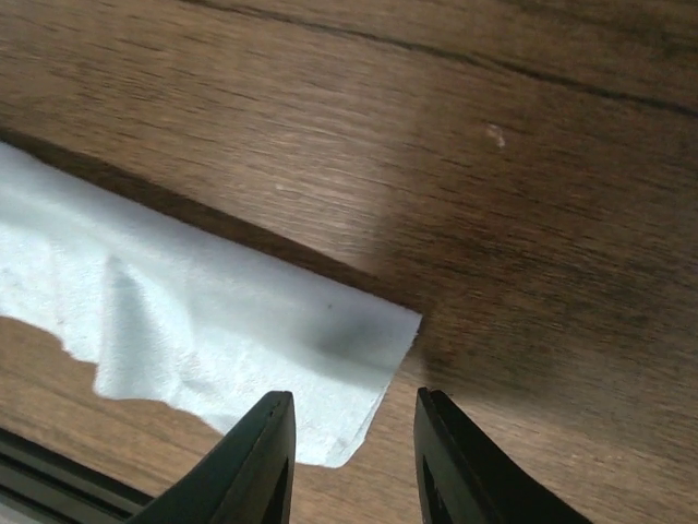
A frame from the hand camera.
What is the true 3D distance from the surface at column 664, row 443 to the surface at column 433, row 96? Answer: about 3.5 in
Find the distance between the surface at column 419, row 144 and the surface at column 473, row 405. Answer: about 2.5 in
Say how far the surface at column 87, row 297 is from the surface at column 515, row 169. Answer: about 4.7 in
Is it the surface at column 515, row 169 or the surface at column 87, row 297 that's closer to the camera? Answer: the surface at column 515, row 169
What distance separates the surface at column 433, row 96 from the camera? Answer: about 2.9 in
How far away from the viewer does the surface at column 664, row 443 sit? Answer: about 3.6 in
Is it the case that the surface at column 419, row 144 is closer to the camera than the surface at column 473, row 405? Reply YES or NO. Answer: YES
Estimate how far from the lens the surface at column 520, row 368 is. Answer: about 3.7 in
